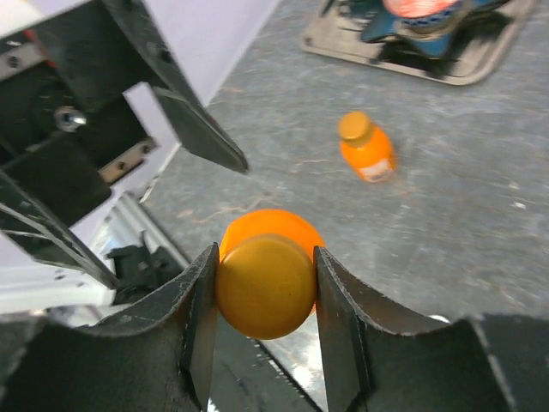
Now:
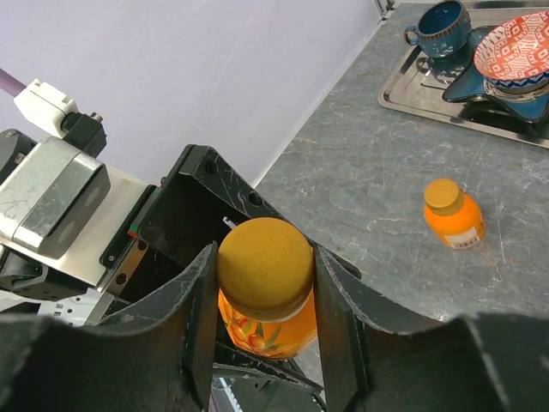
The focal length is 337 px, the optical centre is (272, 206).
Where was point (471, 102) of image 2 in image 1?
[385, 43]
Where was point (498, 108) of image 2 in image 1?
[409, 48]
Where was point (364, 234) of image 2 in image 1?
[291, 177]
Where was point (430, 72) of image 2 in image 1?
[349, 15]
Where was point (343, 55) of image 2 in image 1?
[266, 0]
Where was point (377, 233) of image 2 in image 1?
[302, 175]
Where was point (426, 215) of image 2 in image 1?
[343, 150]
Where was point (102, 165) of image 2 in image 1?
moved
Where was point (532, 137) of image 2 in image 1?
[436, 74]
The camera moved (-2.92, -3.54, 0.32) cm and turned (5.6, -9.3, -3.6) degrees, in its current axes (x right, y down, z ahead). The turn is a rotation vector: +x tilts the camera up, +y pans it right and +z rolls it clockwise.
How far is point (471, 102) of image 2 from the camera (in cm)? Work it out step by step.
In image 1: (385, 43)
Lens distortion: small
Corrected for the turn = (385, 43) rotated by (-5.6, 9.3, 3.6) degrees = (453, 81)
Parallax in y = 81 - 102 = -21 px
Pixels from centre = 81 - 206 = -125 px
Depth = (focal length · move down - pixels from centre · move ahead) / parallax = (337 · (-3.54) - (-125) · 0.32) / (-21) = (-1192.98 - (-40)) / (-21) = -1152.98 / (-21) = 54.9 cm
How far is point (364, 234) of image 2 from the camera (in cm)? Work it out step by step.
In image 1: (291, 177)
Lens distortion: small
Corrected for the turn = (291, 177) rotated by (-5.6, 9.3, 3.6) degrees = (348, 213)
Parallax in y = 213 - 234 = -21 px
Pixels from centre = 213 - 206 = 7 px
Depth = (focal length · move down - pixels from centre · move ahead) / parallax = (337 · (-3.54) - 7 · 0.32) / (-21) = (-1192.98 - 2.24) / (-21) = -1195.22 / (-21) = 56.9 cm
